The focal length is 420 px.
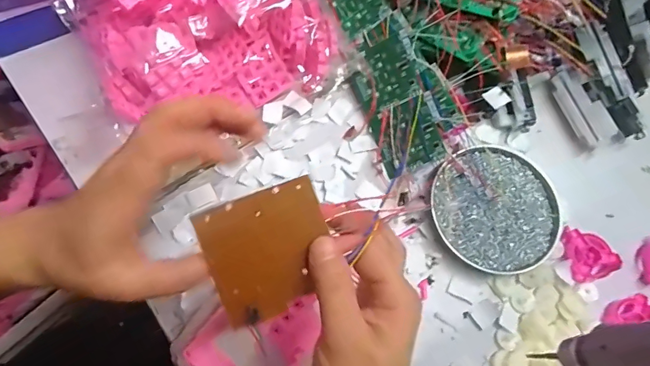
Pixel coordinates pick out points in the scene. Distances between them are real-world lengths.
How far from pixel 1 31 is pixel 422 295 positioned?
0.53 metres

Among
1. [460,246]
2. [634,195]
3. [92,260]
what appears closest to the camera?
[92,260]

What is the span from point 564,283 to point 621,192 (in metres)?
0.14

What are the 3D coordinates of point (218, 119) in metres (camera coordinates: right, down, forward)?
(-0.058, -0.035, 0.229)

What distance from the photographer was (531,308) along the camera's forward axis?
1.396 ft

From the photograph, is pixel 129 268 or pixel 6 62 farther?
pixel 6 62

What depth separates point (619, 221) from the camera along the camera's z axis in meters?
0.47

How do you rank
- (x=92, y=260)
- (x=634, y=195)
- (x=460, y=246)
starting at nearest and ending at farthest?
1. (x=92, y=260)
2. (x=460, y=246)
3. (x=634, y=195)

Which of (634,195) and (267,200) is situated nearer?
(267,200)

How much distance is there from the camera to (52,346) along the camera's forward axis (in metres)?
0.50

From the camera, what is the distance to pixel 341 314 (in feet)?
0.74

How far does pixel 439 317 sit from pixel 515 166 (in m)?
0.18

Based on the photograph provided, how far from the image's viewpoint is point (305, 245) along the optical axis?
0.25 meters

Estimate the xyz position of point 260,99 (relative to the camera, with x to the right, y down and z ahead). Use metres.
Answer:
(-0.071, -0.091, 0.461)

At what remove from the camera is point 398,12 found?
1.535 ft

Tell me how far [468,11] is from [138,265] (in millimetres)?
401

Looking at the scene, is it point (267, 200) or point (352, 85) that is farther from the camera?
point (352, 85)

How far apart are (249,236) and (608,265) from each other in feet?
1.29

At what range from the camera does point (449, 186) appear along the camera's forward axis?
1.490ft

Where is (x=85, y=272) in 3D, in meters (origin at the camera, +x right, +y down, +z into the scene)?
(-0.128, 0.048, 0.225)

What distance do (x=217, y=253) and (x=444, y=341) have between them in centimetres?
27.5

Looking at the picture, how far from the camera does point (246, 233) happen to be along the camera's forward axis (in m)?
0.24

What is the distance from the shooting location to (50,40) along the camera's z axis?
48.1cm
